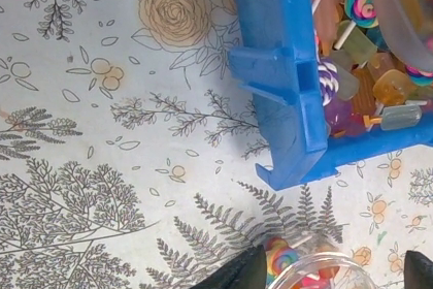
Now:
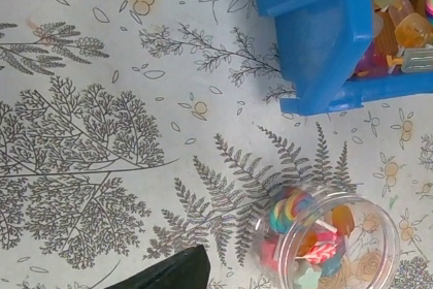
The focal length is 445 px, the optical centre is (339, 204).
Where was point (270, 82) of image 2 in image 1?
[248, 138]
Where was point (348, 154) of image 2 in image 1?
[333, 198]
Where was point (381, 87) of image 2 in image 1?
[357, 151]
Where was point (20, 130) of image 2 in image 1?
[2, 212]
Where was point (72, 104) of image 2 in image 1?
[50, 183]
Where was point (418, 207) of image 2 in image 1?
[407, 240]
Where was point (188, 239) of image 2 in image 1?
out of view
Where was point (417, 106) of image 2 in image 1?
hidden
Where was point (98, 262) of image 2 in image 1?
out of view
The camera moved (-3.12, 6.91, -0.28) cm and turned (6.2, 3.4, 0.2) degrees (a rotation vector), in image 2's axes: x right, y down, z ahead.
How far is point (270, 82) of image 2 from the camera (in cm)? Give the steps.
Match in image 1: (248, 138)
Lens distortion: small
Corrected for the turn = (248, 138) rotated by (-6.2, -3.4, -0.2) degrees = (221, 186)
Parallax in y = 186 - 82 = 104 px
Pixels from centre = 186 - 204 = -18 px
Depth = (focal length * move down - pixels from centre * move ahead) / parallax = (445 * 6.91 - (-18) * (-0.28)) / 104 = (3074.95 - 5.04) / 104 = 3069.91 / 104 = 29.5 cm
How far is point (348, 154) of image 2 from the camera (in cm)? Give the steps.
Match in image 1: (333, 198)
Lens distortion: small
Corrected for the turn = (333, 198) rotated by (-6.2, -3.4, -0.2) degrees = (306, 246)
Parallax in y = 246 - 154 = 92 px
Pixels from centre = 246 - 204 = 42 px
Depth = (focal length * move down - pixels from centre * move ahead) / parallax = (445 * 6.91 - 42 * (-0.28)) / 92 = (3074.95 - (-11.76)) / 92 = 3086.71 / 92 = 33.6 cm
